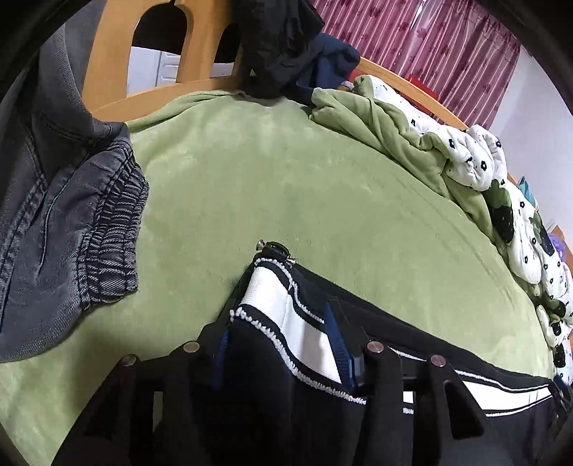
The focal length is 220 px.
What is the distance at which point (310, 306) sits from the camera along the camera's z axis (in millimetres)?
131

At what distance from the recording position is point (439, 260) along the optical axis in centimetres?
26.3

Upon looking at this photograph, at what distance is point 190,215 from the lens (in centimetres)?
17.6

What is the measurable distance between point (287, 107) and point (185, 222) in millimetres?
508

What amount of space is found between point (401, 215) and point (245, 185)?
0.235 metres

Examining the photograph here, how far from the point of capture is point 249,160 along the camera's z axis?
10.23 inches

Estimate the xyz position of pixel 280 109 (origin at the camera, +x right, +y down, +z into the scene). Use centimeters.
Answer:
(-0.6, -34.6, 47.1)

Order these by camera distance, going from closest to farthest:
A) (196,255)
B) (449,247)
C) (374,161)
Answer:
(196,255) → (449,247) → (374,161)

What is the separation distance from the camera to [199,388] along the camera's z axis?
5.7 cm

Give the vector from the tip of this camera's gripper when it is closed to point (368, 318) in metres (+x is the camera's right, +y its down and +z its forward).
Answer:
(0.064, 0.017, 0.019)

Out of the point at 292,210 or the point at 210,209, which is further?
the point at 292,210

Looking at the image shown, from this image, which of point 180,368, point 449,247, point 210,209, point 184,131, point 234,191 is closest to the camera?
point 180,368

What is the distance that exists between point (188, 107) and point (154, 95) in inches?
2.73

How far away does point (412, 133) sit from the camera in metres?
0.437

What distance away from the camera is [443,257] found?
273mm

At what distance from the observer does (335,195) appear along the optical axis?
0.270 meters

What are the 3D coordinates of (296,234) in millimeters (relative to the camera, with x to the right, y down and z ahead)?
(13, -13, 200)

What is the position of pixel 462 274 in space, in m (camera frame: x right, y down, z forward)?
(0.288, 0.042, 0.265)

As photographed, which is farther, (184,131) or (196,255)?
(184,131)

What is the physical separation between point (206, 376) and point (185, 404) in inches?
0.62

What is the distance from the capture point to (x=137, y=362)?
6.2 cm

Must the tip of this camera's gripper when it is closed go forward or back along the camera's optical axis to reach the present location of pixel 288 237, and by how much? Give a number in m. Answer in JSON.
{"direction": "forward", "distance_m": 0.065}

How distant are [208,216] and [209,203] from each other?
1.7cm

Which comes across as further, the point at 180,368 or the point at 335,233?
the point at 335,233

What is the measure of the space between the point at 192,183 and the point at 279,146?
166mm

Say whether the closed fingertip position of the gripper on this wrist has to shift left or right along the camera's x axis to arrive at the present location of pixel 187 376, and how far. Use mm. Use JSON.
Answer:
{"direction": "left", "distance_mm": 31}

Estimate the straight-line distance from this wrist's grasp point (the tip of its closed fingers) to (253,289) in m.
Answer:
0.024
